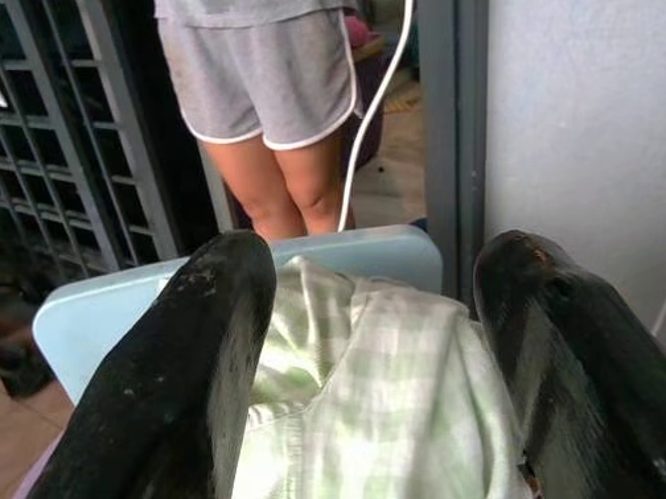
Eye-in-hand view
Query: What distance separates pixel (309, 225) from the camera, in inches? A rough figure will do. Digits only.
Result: 44
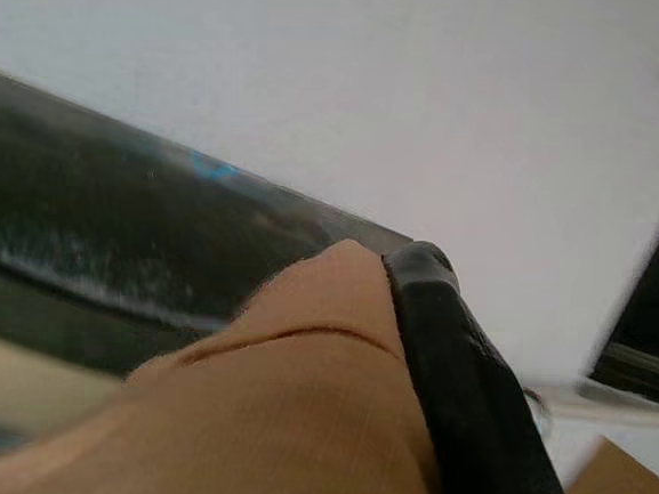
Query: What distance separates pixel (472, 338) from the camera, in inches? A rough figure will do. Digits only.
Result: 3
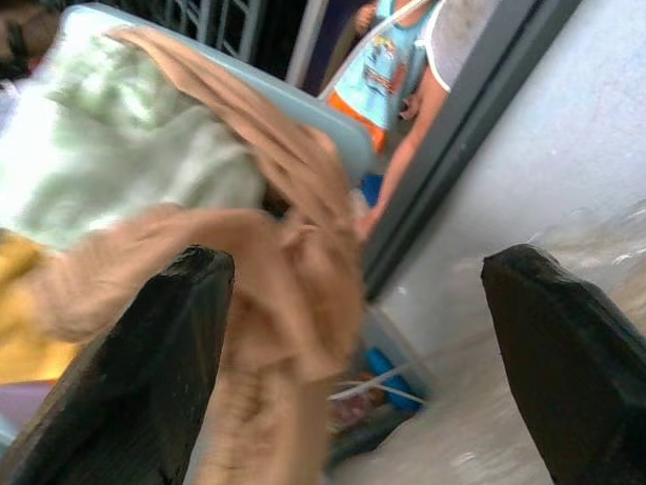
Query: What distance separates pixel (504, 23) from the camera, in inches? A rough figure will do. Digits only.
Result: 25
